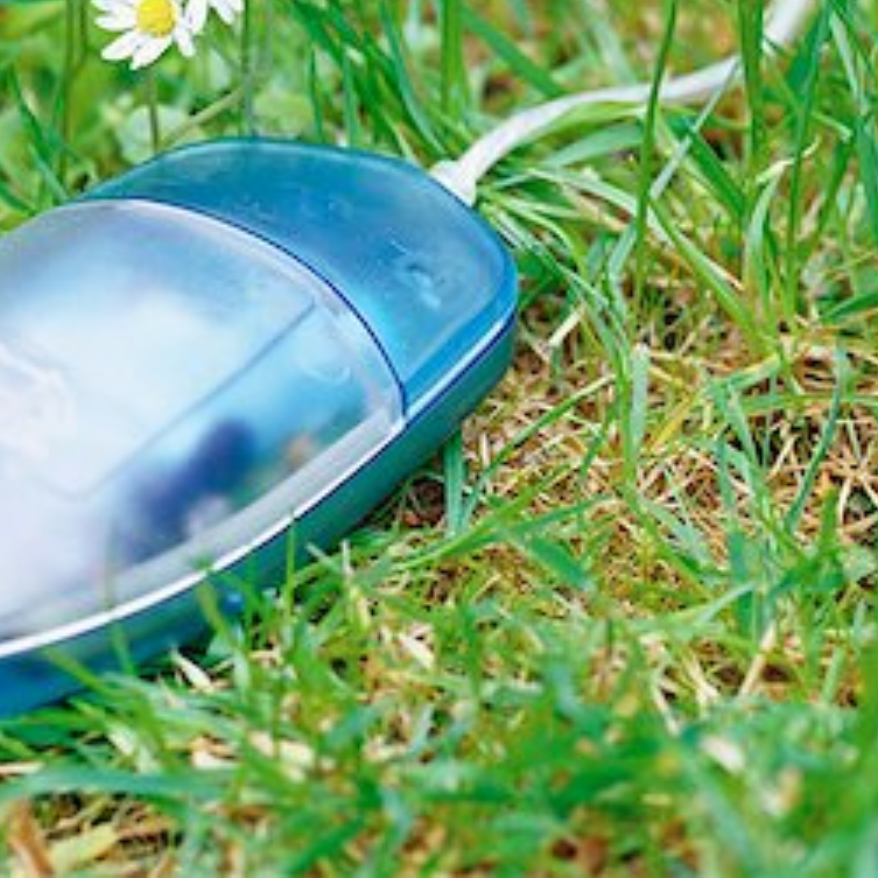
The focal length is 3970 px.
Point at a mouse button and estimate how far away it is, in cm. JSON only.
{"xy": [358, 239], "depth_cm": 51.6}
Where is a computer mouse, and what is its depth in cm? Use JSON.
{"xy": [120, 428], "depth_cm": 48.2}
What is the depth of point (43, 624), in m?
0.48
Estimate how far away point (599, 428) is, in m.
0.54
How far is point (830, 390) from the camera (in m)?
0.55
